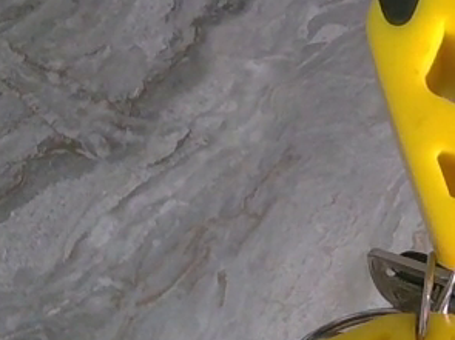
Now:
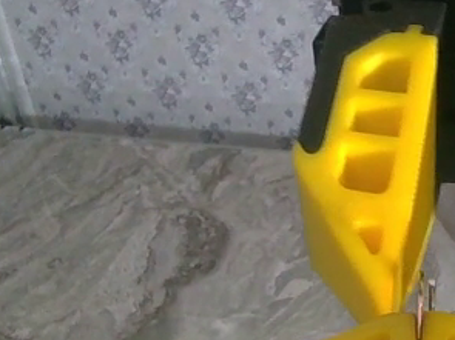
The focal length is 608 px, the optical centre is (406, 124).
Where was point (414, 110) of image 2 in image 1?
moved
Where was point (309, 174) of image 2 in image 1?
moved
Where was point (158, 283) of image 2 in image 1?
[186, 22]
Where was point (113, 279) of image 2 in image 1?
[140, 15]
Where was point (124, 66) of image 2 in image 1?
out of view
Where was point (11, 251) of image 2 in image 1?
out of view
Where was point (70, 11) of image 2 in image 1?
out of view
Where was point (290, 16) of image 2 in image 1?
out of view
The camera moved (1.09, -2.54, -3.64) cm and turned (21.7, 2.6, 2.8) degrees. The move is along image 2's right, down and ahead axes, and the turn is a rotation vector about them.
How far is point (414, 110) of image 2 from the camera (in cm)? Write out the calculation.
In image 1: it moved, so can't triangulate
Depth by eye ≈ 12.7 cm
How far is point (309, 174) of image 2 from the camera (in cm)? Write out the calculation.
In image 1: it moved, so can't triangulate
Depth by eye ≈ 12.0 cm
